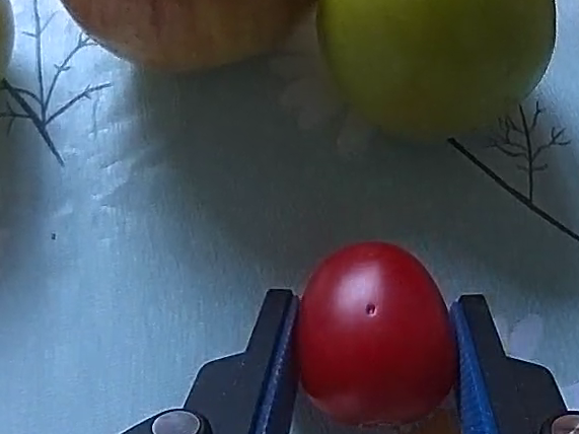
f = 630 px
Prompt: Check this for me: is the small red tomato @ <378, 357> narrower than 1 cm?
Response: No

Prompt: State which way the small red tomato @ <378, 357> must move sideways for it to be horizontally centred in the photo.
Response: left

